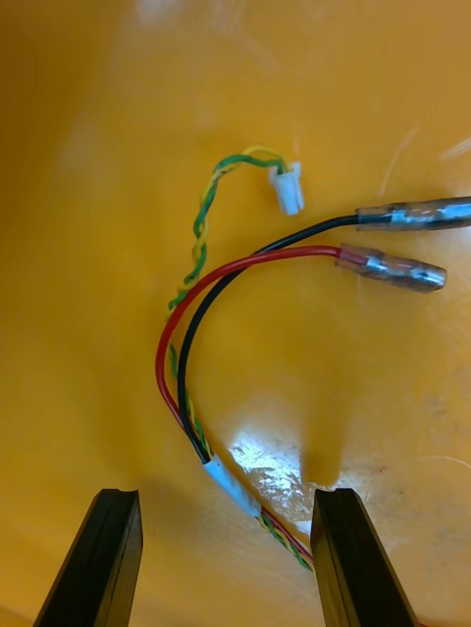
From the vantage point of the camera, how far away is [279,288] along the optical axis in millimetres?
88

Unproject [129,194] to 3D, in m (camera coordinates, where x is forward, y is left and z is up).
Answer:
(0.081, 0.021, 0.025)

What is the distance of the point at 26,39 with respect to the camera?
0.071 metres

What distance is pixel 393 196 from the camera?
0.079 meters

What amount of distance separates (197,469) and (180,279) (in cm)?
5.7

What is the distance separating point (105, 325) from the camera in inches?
3.68

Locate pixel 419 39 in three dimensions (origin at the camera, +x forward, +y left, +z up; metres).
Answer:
(0.069, -0.034, 0.049)

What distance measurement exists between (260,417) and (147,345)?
0.115 ft

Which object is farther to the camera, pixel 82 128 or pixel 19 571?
pixel 19 571

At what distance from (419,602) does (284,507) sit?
64mm

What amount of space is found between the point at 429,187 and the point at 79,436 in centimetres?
10.6

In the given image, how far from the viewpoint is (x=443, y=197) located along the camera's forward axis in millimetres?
79

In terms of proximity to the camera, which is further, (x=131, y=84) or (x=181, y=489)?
(x=181, y=489)

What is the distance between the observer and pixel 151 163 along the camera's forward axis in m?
0.079

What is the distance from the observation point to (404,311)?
8.9 centimetres

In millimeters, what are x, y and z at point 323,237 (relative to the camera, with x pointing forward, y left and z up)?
(83, -21, 16)

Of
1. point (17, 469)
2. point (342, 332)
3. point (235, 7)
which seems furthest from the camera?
point (17, 469)

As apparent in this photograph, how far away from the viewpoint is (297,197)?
0.249 ft

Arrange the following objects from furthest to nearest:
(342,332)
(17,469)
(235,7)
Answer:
(17,469)
(342,332)
(235,7)

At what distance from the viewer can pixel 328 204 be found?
80 millimetres

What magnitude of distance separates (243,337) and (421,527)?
8.4 cm

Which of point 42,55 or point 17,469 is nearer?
point 42,55

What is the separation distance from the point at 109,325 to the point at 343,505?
7.1cm
